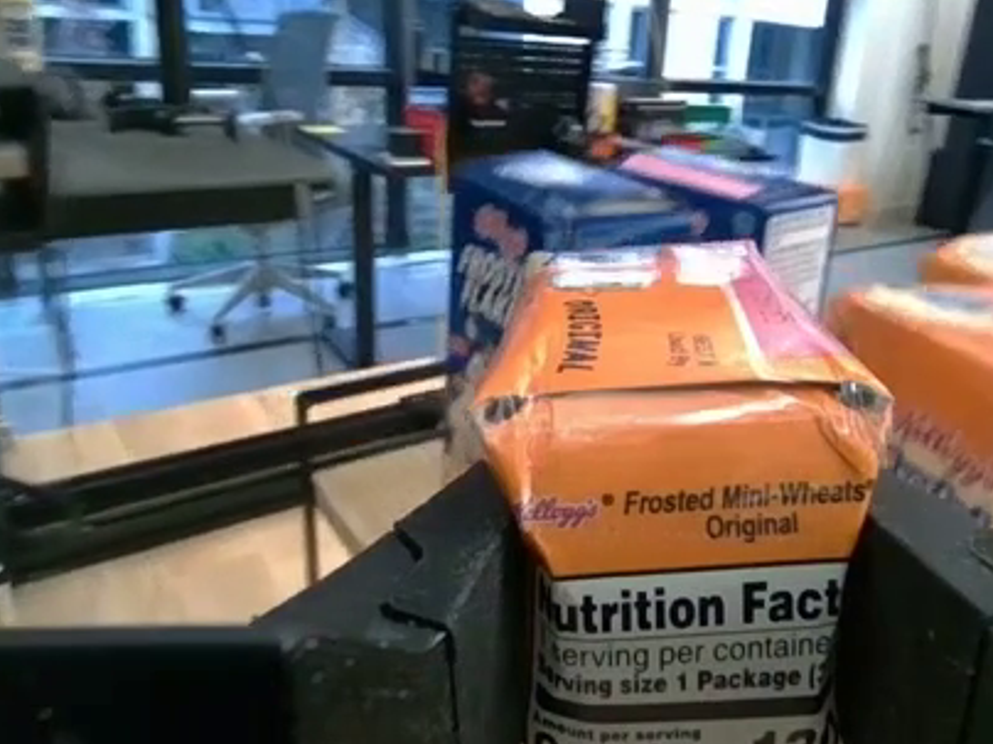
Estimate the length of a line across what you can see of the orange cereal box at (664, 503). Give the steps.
Real size: about 3.4 cm
Opposite edges: (512, 503), (866, 503)
Size in pixels = 866 - 512 = 354 px
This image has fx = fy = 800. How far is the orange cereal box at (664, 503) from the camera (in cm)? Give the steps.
Distance = focal length * real size / size in pixels = 800 * 3.4 / 354 = 7.7 cm
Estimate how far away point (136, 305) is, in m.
2.999
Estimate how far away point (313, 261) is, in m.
3.192
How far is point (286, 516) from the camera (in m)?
0.519
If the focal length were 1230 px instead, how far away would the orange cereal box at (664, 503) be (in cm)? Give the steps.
Distance = focal length * real size / size in pixels = 1230 * 3.4 / 354 = 11.8 cm
